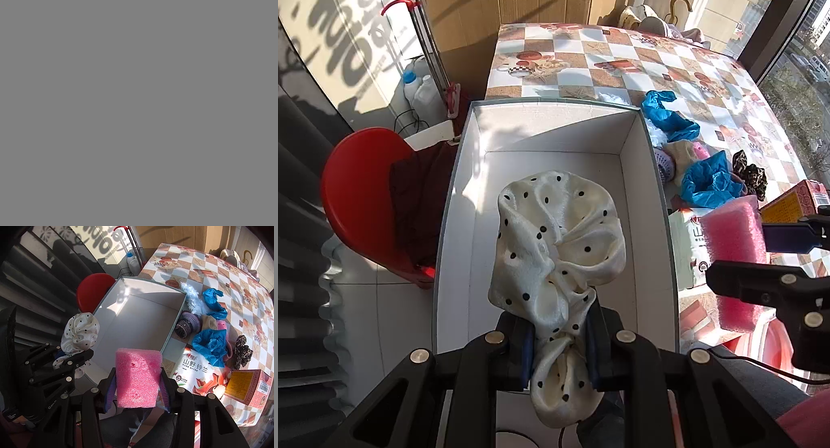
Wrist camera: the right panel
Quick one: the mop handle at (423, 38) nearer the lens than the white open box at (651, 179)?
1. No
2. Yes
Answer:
1.
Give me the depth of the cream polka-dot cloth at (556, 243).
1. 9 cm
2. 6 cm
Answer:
1.
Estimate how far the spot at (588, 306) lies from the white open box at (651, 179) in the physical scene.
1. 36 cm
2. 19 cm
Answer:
2.
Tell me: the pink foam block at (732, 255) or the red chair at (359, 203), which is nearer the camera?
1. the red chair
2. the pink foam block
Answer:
2.
